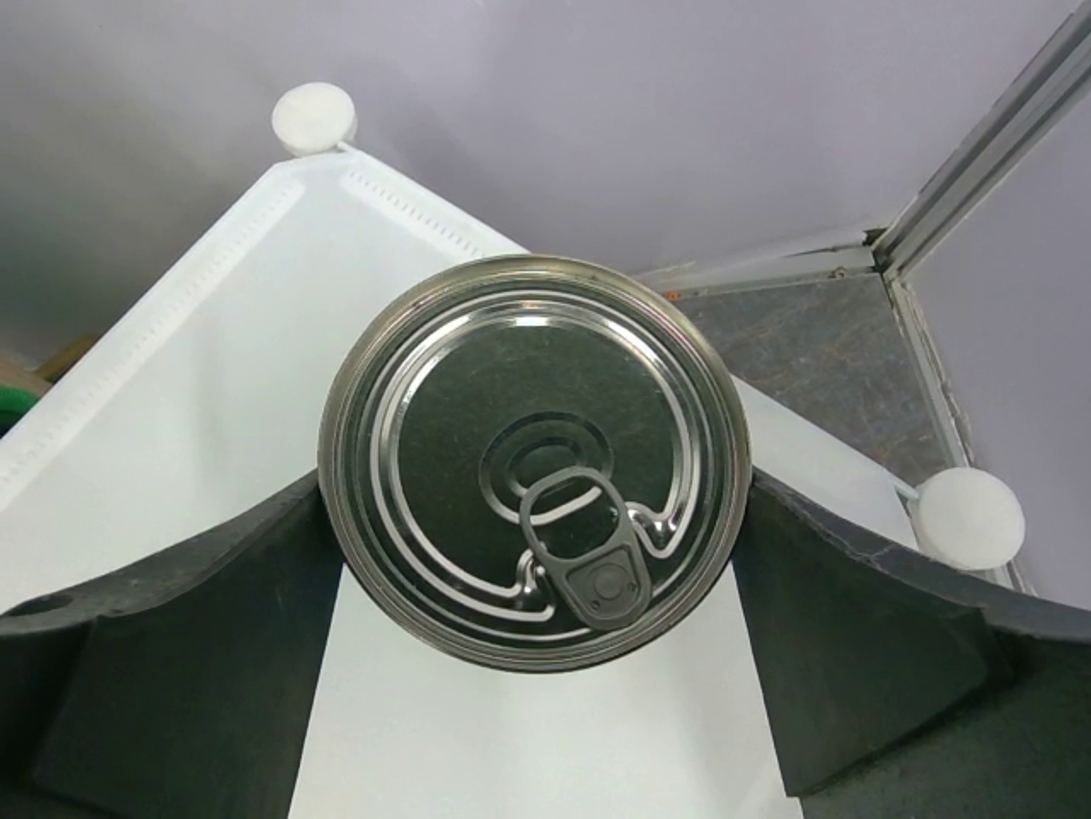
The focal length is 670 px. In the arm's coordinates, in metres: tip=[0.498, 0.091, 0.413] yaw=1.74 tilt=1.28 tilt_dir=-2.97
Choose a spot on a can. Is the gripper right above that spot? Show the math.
Can: pixel (536, 444)
Spot straight below the gripper: (537, 486)
Offset right in the image ≈ 0.001 m
Offset up in the image ≈ 0.000 m
Image right, in the arm's axes = (cos(yaw), sin(yaw)) = (cos(1.74), sin(1.74)) = (-0.168, 0.986)
Image up, in the arm's axes = (-sin(yaw), cos(yaw)) = (-0.986, -0.168)
Move = offset right × image right + offset up × image up = 0.001 × (-0.168, 0.986) + 0.000 × (-0.986, -0.168) = (0.000, 0.001) m
New position = tip + move = (0.498, 0.091) + (0.000, 0.001) = (0.498, 0.092) m
Length of the move = √(0.000² + 0.001²) = 0.001 m
Lined up (within 0.02 m)? 0.001 < 0.02, so yes
